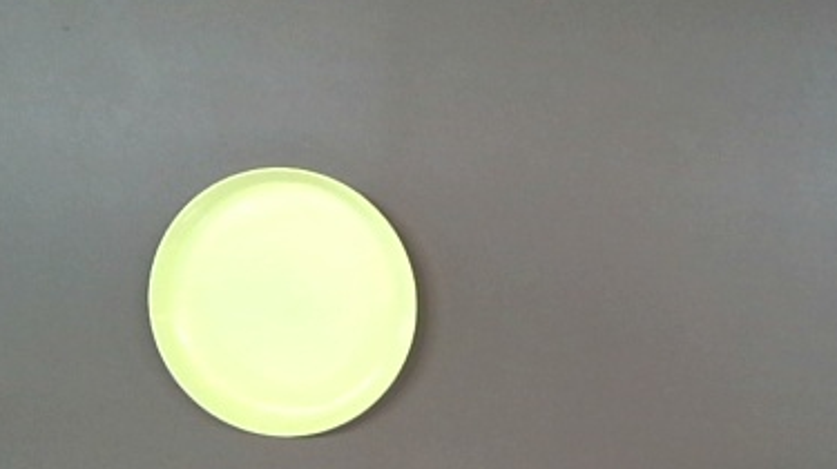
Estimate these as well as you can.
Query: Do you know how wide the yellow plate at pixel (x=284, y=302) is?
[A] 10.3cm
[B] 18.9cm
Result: [B] 18.9cm
